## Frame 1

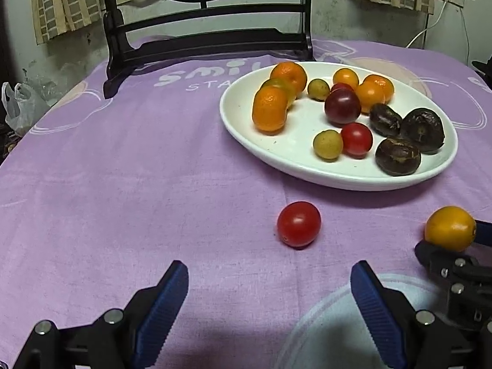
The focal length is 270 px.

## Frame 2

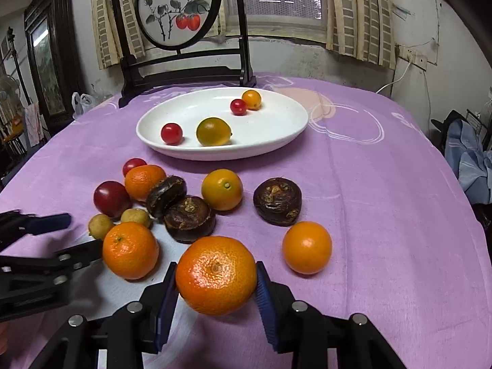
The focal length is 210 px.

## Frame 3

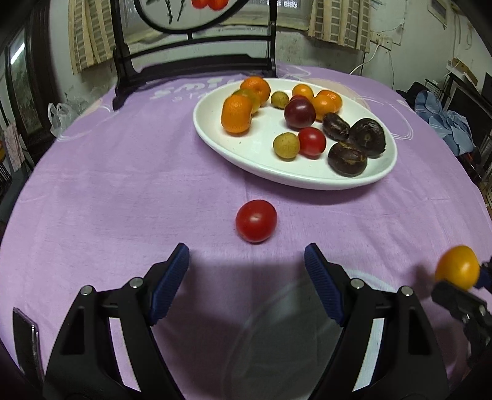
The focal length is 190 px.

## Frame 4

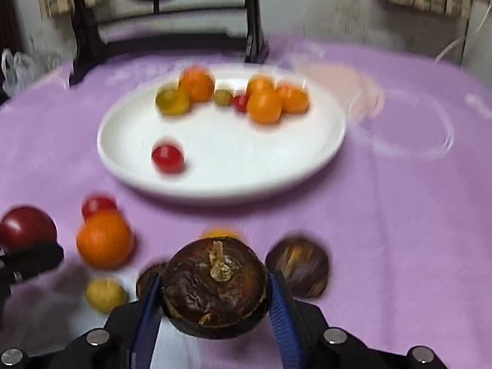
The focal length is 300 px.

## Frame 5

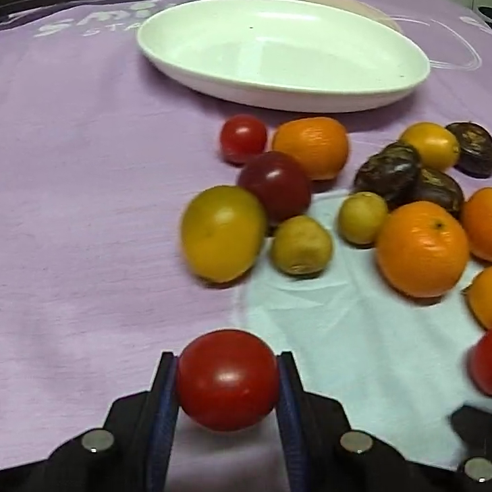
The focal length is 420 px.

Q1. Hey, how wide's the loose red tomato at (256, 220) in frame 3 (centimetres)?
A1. about 2.8 centimetres

